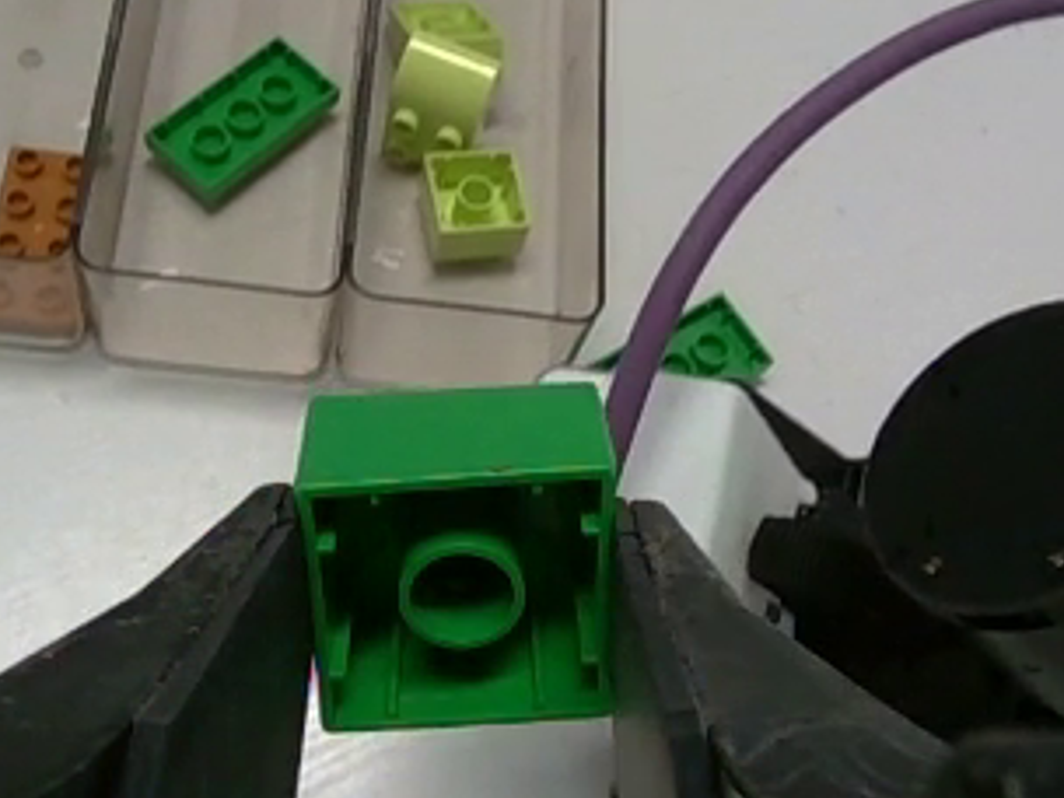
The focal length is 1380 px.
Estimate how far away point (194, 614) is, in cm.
10.5
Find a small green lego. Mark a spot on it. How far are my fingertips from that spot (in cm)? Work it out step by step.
Where the fingertips would meet: at (463, 528), depth ≈ 14.9 cm
Small green lego: at (456, 509), depth ≈ 14.4 cm
Ahead = object depth - fingertip depth = 14.4 - 14.9 = -0.5 cm
Right of the fingertips ≈ -0.1 cm
Down from the fingertips ≈ -0.3 cm
Straight-line distance = √(ahead² + right² + down²) = √((-0.5)² + (-0.1)² + (-0.3)²) = 0.6 cm
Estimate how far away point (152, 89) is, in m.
0.493
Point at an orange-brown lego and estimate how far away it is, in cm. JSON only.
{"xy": [29, 288], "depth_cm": 40.6}
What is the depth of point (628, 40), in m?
0.545
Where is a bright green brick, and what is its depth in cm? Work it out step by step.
Pixel: (474, 187)
Edge pixels: (470, 151), (478, 259)
Size in the image = √((478 - 470)² + (259 - 151)²) = 108 px
Actual size ≈ 3.8 cm
Distance = focal length · actual size / size in the image = 1380 · 3.8 / 108 = 48.6 cm
